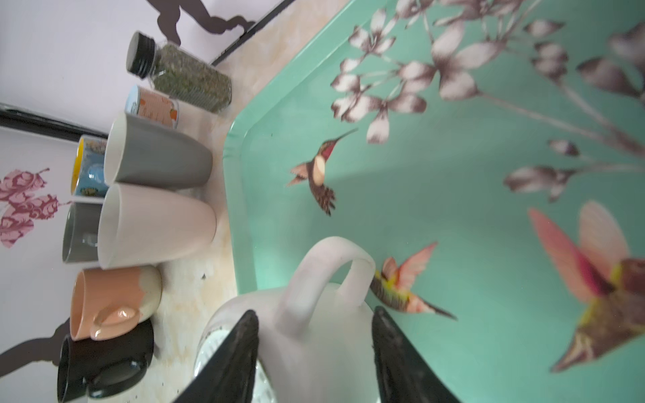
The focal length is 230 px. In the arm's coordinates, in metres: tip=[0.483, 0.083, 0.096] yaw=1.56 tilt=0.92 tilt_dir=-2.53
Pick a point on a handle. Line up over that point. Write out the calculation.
Handle: at (328, 272)
Spot straight below the gripper: (310, 320)
Error right in the picture ≈ 0.008 m
Error up in the picture ≈ 0.018 m
Picture right, in the arm's axes = (cos(yaw), sin(yaw)) = (cos(1.56), sin(1.56)) = (0.011, 1.000)
Picture up, in the arm's axes = (-sin(yaw), cos(yaw)) = (-1.000, 0.011)
Move = error right * picture right + error up * picture up = 0.008 * (0.011, 1.000) + 0.018 * (-1.000, 0.011) = (-0.018, 0.008) m
Target = tip + move = (0.483, 0.083) + (-0.018, 0.008) = (0.465, 0.091) m
Distance to move = sqrt((-0.018)^2 + 0.008^2) = 0.01970 m
Lined up before moving (within 0.02 m)? 0.01970 < 0.02, so yes
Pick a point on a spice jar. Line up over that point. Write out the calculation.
Spice jar: at (181, 73)
Spot straight below the gripper: (310, 320)
Error right in the picture ≈ -0.187 m
Error up in the picture ≈ 0.211 m
Picture right, in the arm's axes = (cos(yaw), sin(yaw)) = (cos(1.56), sin(1.56)) = (0.011, 1.000)
Picture up, in the arm's axes = (-sin(yaw), cos(yaw)) = (-1.000, 0.011)
Move = error right * picture right + error up * picture up = -0.187 * (0.011, 1.000) + 0.211 * (-1.000, 0.011) = (-0.213, -0.185) m
Target = tip + move = (0.483, 0.083) + (-0.213, -0.185) = (0.270, -0.102) m
Distance to move = sqrt((-0.213)^2 + (-0.185)^2) = 0.282 m
Lined up before moving (within 0.02 m)? 0.282 >= 0.02, so no
